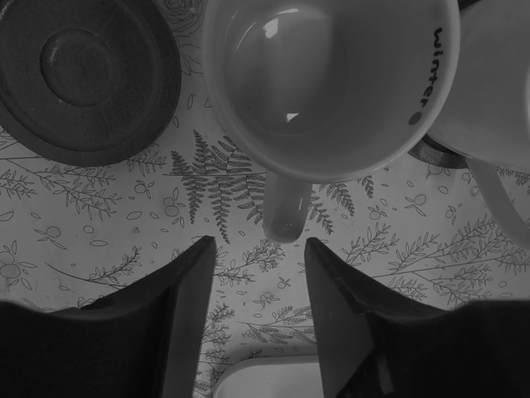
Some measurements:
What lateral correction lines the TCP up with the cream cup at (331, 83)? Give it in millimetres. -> 42 right
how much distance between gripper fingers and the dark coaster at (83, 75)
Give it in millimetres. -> 138
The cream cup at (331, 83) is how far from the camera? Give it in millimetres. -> 188
